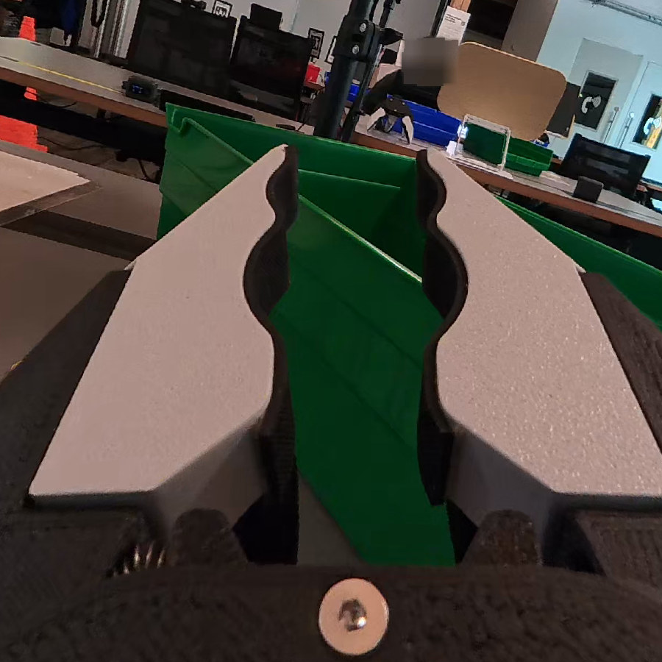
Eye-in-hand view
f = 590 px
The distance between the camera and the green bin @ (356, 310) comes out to 207 mm.
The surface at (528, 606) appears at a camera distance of 56 mm.
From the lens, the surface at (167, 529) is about 72 mm away.
